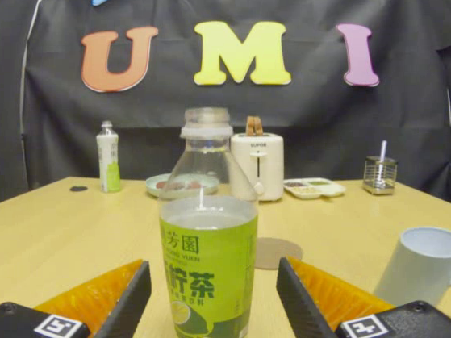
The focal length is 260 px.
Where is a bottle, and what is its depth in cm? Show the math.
Location: (208, 197)
Endpoints: (160, 231), (256, 231)
Apparent size = 256 - 160 = 96 px
Real size ≈ 5.5 cm
Distance from the camera = focal length * real size / apparent size = 260 * 5.5 / 96 = 14.9 cm
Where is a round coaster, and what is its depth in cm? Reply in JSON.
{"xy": [273, 247], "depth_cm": 35.8}
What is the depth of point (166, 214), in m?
0.143
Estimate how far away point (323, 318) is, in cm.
7.9
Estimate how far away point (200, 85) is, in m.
0.845
